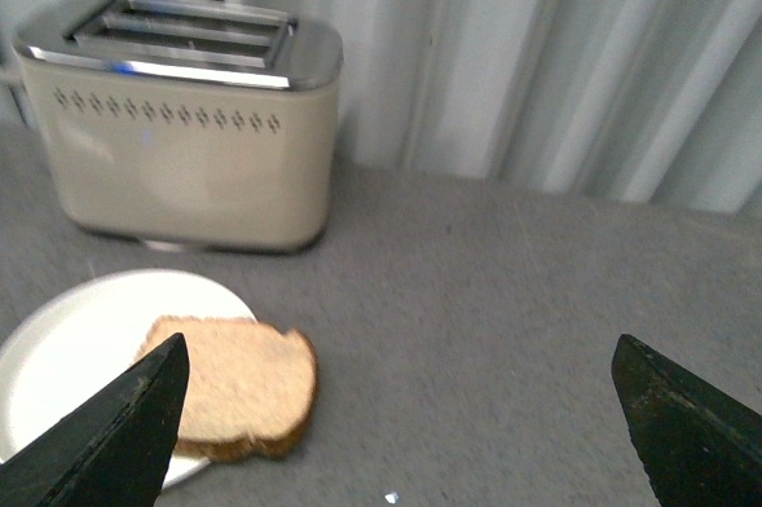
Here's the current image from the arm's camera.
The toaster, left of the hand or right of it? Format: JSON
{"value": "left"}

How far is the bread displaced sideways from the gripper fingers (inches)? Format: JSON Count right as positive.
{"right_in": -2.9}

